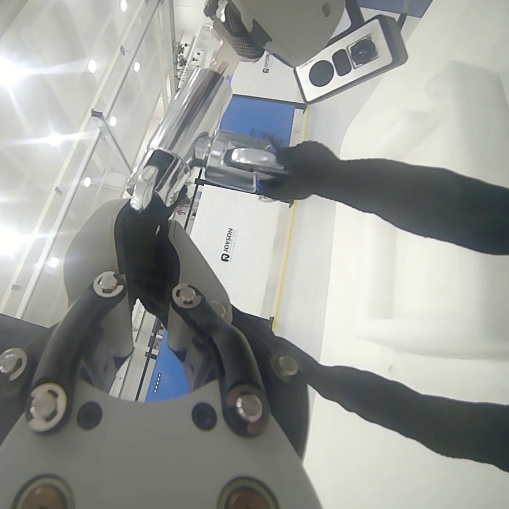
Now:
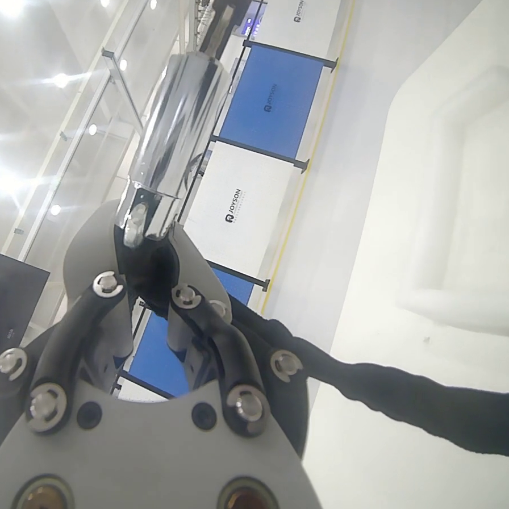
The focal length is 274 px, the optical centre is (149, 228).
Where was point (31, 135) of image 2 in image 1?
[27, 191]
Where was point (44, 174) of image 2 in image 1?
[41, 228]
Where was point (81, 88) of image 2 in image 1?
[74, 146]
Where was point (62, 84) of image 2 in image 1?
[55, 143]
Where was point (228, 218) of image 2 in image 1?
[223, 257]
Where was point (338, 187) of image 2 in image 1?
[326, 218]
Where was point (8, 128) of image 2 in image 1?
[5, 187]
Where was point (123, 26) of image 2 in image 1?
[110, 88]
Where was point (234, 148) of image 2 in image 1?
[221, 190]
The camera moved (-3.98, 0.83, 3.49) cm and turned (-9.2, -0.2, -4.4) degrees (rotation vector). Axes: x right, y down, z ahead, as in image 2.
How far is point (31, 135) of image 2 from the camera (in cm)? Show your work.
Match in image 1: (27, 191)
Lens distortion: small
Corrected for the turn = (27, 191) rotated by (9.2, 0.2, 4.4) degrees = (29, 135)
Shift in x = 29 − 31 = -2 px, too small to triangulate
Depth by eye ≈ 389.1 cm
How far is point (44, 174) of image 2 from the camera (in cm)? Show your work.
Match in image 1: (41, 228)
Lens distortion: small
Corrected for the turn = (41, 228) rotated by (9.2, 0.2, 4.4) degrees = (42, 175)
Shift in x = 42 − 44 = -2 px, too small to triangulate
Depth by eye ≈ 411.6 cm
